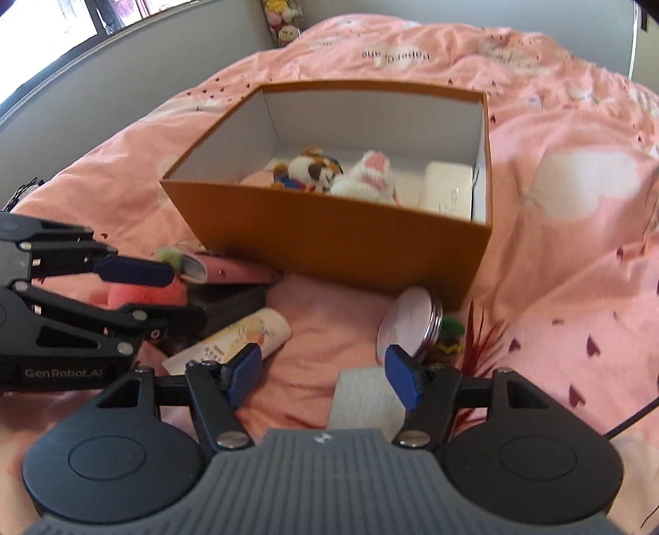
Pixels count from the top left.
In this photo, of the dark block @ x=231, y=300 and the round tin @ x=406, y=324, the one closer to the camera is the round tin.
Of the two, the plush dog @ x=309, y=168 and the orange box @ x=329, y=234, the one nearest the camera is the orange box.
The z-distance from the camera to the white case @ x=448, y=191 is thirty centimetres.
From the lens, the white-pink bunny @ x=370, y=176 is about twenty-six centimetres away.
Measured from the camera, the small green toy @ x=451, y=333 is twenty-three centimetres away.
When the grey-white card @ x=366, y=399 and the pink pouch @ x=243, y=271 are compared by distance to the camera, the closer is the grey-white card.
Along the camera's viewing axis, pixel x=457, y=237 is nineteen centimetres out.
